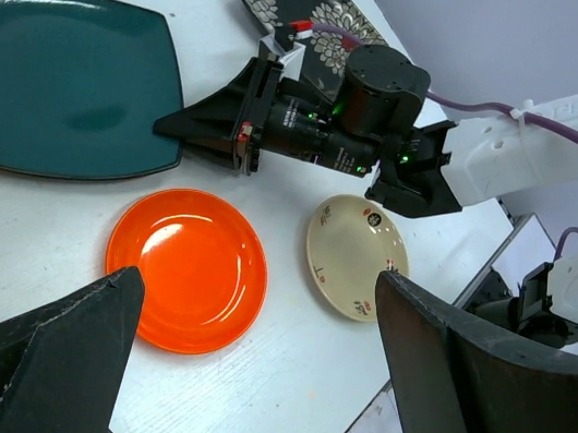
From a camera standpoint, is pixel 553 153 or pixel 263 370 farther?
pixel 263 370

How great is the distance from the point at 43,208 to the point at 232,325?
7.51 inches

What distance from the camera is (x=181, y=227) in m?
0.401

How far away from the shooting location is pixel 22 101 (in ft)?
1.154

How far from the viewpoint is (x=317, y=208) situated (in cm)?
48.8

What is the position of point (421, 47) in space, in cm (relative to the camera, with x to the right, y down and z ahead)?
(23.2, -29.7, 76.8)

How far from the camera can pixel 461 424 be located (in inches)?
3.19

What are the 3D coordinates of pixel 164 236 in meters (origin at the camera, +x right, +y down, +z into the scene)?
(-0.115, 0.018, 0.389)

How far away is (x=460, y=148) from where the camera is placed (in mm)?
367

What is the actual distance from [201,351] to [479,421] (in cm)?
31.6

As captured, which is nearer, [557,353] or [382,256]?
[557,353]

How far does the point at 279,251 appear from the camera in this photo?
0.459 metres

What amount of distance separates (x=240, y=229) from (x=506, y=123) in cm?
25.1

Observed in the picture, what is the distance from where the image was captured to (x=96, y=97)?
391mm

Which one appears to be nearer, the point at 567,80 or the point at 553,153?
the point at 553,153

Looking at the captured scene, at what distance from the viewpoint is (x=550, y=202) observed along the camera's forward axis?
0.759 metres

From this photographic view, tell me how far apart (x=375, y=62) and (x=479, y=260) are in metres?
0.411

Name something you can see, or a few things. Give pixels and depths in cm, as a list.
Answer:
- black floral plate (308,10): 60.5 cm
- teal plate (57,80): 37.6 cm
